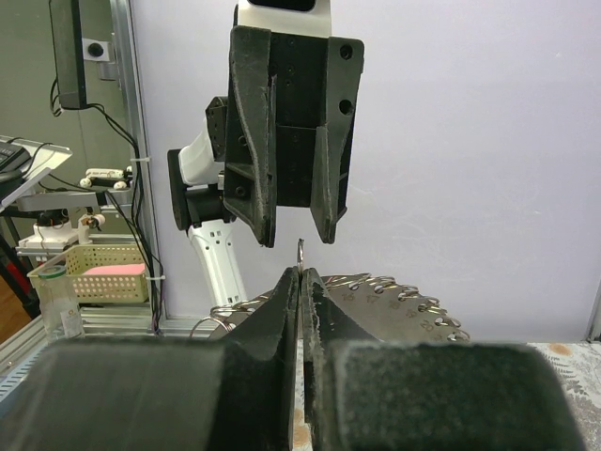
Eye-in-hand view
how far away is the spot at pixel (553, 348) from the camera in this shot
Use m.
~0.763m
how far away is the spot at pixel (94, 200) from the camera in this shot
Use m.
~0.739m
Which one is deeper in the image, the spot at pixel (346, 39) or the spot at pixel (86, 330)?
The spot at pixel (86, 330)
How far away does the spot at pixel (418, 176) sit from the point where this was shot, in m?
~0.751m
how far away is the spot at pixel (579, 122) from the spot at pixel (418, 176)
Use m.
~0.324m
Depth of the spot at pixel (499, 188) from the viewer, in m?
~0.754m
